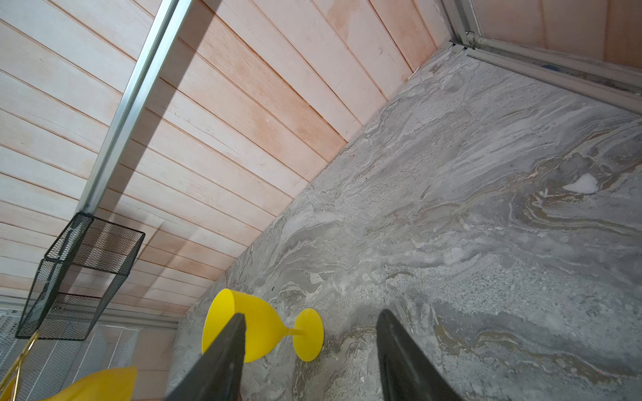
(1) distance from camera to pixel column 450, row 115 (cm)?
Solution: 35.4 centimeters
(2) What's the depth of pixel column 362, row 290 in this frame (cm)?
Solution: 35.0 centimeters
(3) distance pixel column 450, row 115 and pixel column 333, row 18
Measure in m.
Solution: 0.242 meters
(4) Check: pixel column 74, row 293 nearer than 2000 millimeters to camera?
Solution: yes
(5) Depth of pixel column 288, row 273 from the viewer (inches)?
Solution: 19.7 inches
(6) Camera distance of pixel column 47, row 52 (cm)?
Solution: 35.6 centimeters
